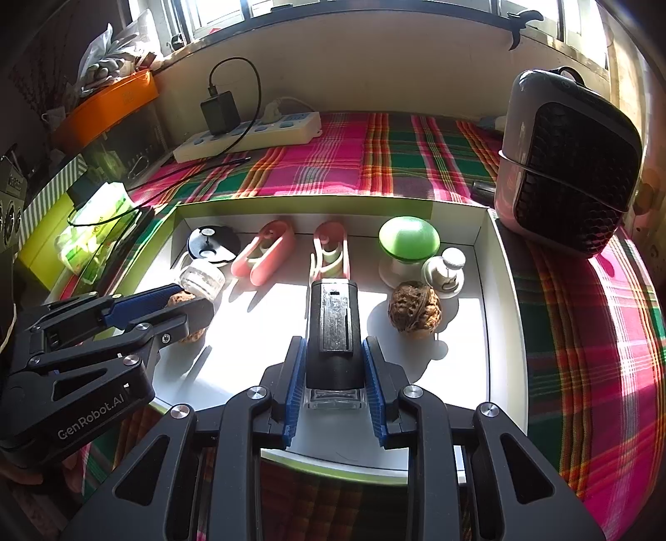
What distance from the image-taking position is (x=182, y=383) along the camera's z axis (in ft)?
0.421

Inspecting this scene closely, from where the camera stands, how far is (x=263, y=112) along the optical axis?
0.397m

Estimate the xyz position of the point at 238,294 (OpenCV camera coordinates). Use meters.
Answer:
(-0.062, 0.010, 0.163)

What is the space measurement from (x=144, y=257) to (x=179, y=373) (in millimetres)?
95

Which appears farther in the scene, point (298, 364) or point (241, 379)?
point (241, 379)

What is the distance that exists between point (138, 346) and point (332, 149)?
286 mm

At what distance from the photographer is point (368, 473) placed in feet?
0.289

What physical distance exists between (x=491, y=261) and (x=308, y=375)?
4.67 inches

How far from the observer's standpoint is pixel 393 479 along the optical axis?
6.5cm

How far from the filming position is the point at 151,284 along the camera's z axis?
6.64 inches

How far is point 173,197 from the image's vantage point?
0.279 metres

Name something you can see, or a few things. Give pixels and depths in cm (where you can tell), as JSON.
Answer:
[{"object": "small white knob", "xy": [446, 271], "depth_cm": 13.0}, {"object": "dark heater", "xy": [570, 167]}]

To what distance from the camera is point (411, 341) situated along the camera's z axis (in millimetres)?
130

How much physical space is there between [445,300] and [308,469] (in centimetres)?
11.6

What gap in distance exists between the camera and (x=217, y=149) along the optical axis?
1.087 ft

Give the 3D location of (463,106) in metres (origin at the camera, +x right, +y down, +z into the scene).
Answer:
(0.224, -0.293, 0.318)

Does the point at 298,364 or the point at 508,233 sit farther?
the point at 508,233

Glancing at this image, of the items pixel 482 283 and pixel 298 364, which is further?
pixel 482 283
